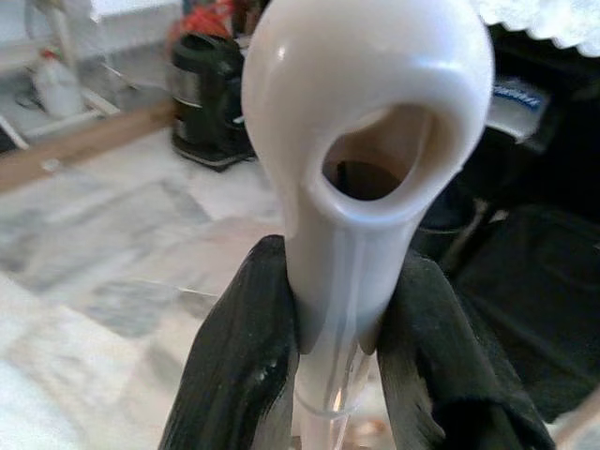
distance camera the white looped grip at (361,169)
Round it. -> Somewhere near 0.06 m.
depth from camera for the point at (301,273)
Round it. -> Roughly 0.07 m.
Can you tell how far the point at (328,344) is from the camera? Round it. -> Around 0.08 m.
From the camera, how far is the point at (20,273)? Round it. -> It's about 1.02 m away.
